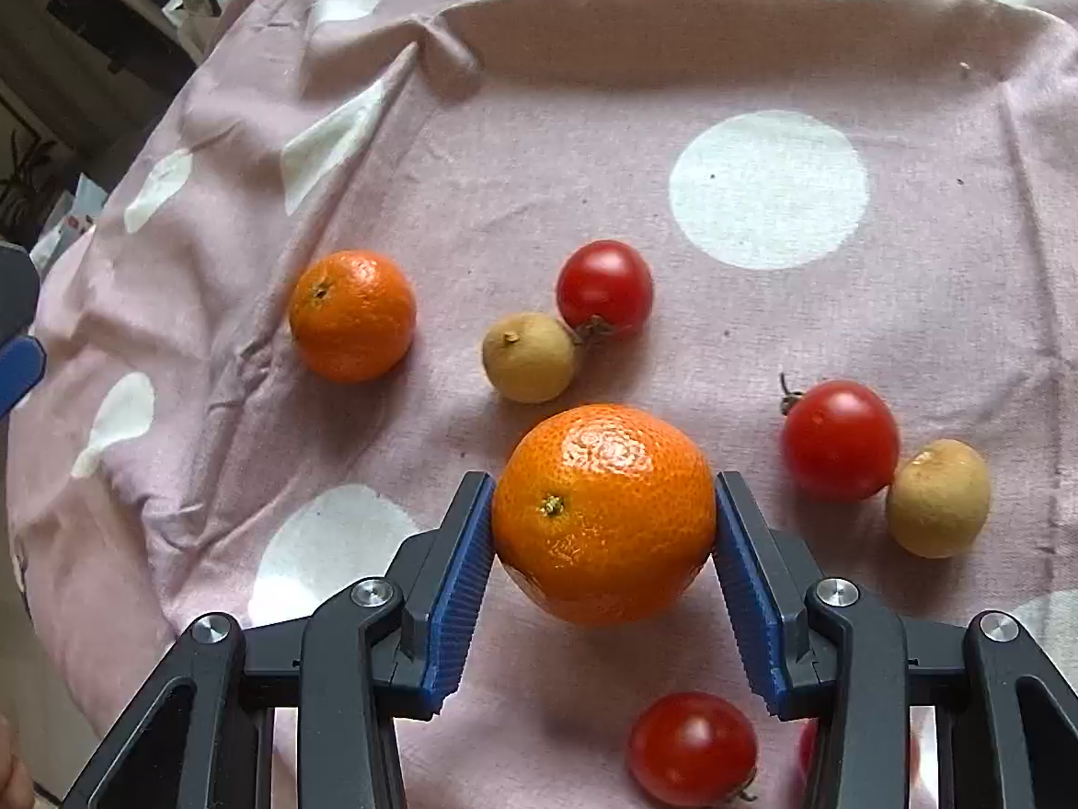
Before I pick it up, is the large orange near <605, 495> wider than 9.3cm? nope
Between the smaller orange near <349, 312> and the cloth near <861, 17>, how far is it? approximately 21.2cm
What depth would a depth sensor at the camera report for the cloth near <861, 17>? approximately 17.9cm
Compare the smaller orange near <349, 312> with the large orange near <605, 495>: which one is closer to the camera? the large orange
